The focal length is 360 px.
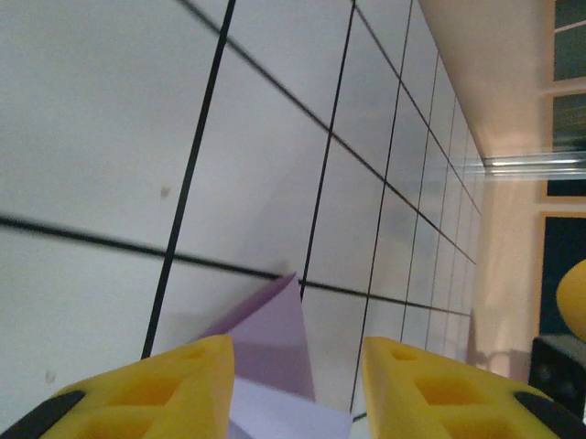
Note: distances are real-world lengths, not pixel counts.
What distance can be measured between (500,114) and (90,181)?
65.3 cm

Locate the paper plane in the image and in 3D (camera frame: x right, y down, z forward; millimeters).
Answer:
[275,325], at (-9, 56, 198)

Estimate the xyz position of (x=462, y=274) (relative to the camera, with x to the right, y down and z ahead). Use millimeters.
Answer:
(294, 91, 619)

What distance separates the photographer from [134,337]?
0.135 meters

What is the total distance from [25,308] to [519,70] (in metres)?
0.593

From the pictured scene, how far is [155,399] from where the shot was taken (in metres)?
0.072

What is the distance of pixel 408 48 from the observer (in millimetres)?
351

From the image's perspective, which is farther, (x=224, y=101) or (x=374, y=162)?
(x=374, y=162)

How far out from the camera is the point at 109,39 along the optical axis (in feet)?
0.399

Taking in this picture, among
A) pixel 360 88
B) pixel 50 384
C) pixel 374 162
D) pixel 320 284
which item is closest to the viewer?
pixel 50 384

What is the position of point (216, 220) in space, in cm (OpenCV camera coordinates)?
(-3.4, 0.0, 16.5)

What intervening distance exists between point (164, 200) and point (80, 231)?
33mm

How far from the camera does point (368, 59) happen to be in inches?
11.10

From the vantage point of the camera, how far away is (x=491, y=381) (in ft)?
0.220

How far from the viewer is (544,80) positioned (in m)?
0.501

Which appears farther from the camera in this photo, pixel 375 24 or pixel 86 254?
pixel 375 24

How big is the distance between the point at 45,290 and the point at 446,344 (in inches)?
21.91

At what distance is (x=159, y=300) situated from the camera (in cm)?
14.3
